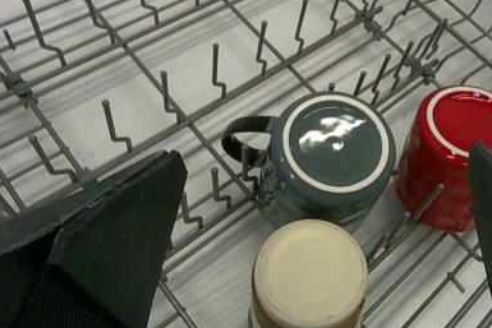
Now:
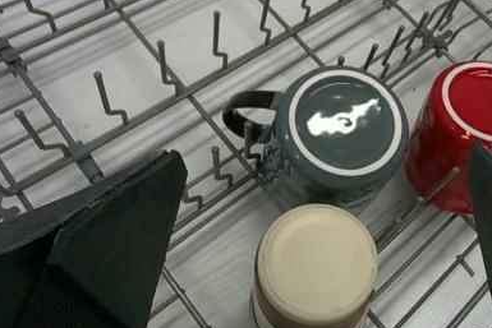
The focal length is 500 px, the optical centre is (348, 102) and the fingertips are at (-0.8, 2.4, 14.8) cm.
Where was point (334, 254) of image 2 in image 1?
[326, 266]
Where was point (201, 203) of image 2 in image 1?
[201, 224]
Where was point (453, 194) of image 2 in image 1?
[441, 211]
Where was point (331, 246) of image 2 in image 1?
[323, 259]
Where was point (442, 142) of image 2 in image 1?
[429, 162]
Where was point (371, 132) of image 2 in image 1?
[360, 151]
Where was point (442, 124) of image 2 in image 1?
[428, 145]
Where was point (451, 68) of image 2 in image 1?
[435, 92]
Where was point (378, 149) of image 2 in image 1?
[368, 167]
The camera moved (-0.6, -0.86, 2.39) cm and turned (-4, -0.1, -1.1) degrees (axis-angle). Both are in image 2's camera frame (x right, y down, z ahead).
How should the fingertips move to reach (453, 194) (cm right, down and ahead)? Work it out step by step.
In image 1: (441, 211)
Lens distortion: small
Corrected for the turn = (441, 211) rotated by (4, 0.1, 1.1) degrees = (439, 177)
Disparity in y = 177 - 194 = -17 px
Pixels from centre = 177 - 102 = 75 px
Depth = (focal length * move down - pixels from centre * move ahead) / disparity = (500 * (-0.86) - 75 * 2.39) / (-17) = (-430 - 179.25) / (-17) = -609.25 / (-17) = 35.8 cm
Right of the camera = (x - centre x) * depth / focal length = (453 - 348) * 35.8 / 500 = 7.5 cm
Down from the camera = (y - centre y) * depth / focal length = (194 - 102) * 35.8 / 500 = 6.6 cm
Offset = (right, down, depth) - fingertips = (7.5, 6.6, 35.8) - (-0.8, 2.4, 14.8) = (8.3, 4.2, 21.0) cm
Between the fingers? no
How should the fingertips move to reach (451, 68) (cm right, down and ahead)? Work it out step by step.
In image 1: (435, 92)
Lens distortion: small
Corrected for the turn = (435, 92) rotated by (4, 0.1, 1.1) degrees = (437, 59)
Disparity in x = 437 - 451 = -14 px
Pixels from centre = 437 - 348 = 89 px
Depth = (focal length * move right - pixels from centre * move ahead) / disparity = (500 * (-0.6) - 89 * 2.39) / (-14) = (-300 - 212.71) / (-14) = -512.71 / (-14) = 36.6 cm
Right of the camera = (x - centre x) * depth / focal length = (451 - 348) * 36.6 / 500 = 7.5 cm
Down from the camera = (y - centre y) * depth / focal length = (68 - 102) * 36.6 / 500 = -2.5 cm
Offset = (right, down, depth) - fingertips = (7.5, -2.5, 36.6) - (-0.8, 2.4, 14.8) = (8.3, -4.9, 21.8) cm
Between the fingers? no
